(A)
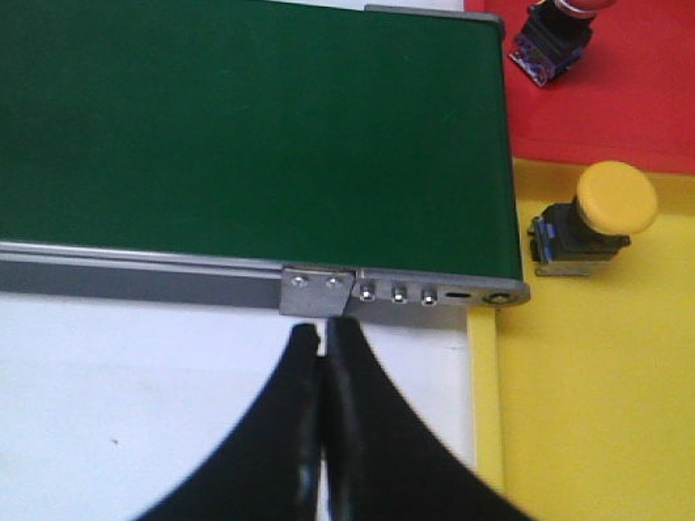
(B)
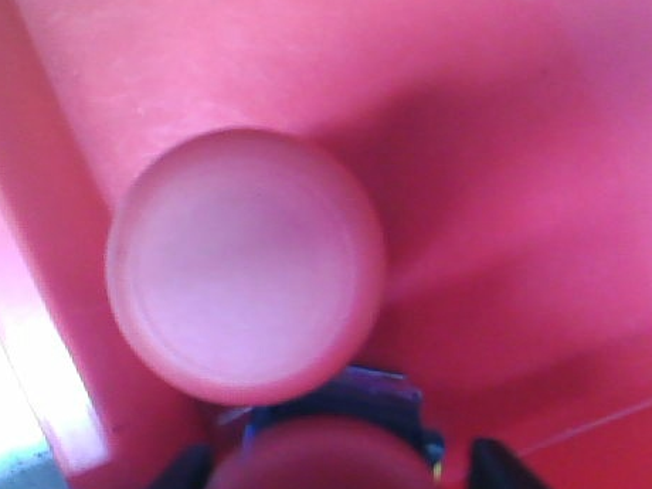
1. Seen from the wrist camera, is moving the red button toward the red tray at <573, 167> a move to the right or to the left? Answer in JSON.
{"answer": "right"}
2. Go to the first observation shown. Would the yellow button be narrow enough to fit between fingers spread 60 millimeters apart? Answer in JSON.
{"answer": true}
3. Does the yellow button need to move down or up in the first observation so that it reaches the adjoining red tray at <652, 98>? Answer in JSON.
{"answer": "up"}
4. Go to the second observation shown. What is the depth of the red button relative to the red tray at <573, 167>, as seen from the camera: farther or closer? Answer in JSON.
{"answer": "closer"}
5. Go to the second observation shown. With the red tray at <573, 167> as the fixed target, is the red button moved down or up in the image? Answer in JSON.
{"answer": "up"}
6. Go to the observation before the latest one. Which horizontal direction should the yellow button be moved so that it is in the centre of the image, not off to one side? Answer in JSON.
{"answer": "left"}
